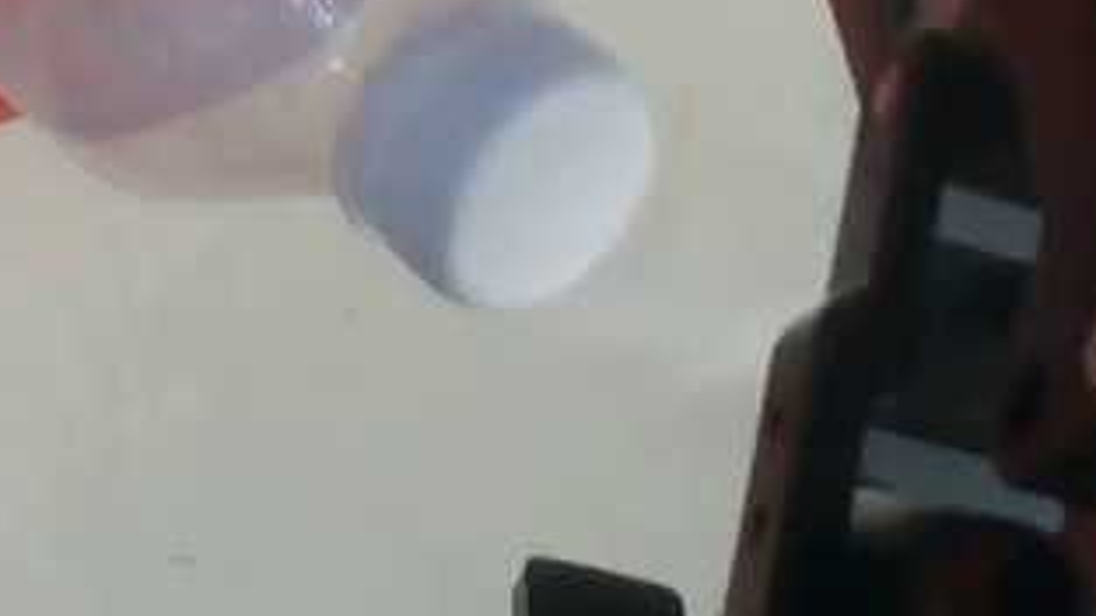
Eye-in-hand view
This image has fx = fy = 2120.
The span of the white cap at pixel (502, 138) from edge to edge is 3.3 centimetres.
